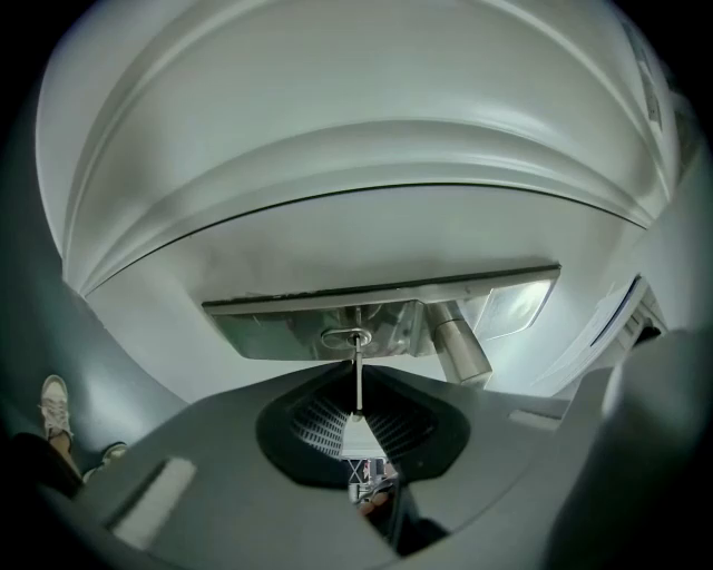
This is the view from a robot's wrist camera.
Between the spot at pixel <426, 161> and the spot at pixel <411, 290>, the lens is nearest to the spot at pixel <426, 161>.
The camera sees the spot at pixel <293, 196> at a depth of 2.9 inches.
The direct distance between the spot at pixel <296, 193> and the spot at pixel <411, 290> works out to 3.2 inches.
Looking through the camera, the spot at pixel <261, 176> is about 2.6 inches away.
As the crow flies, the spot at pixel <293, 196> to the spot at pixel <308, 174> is 0.5 inches.
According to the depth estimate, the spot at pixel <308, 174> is 2.7 inches from the camera.
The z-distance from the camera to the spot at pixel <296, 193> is 2.8 inches.
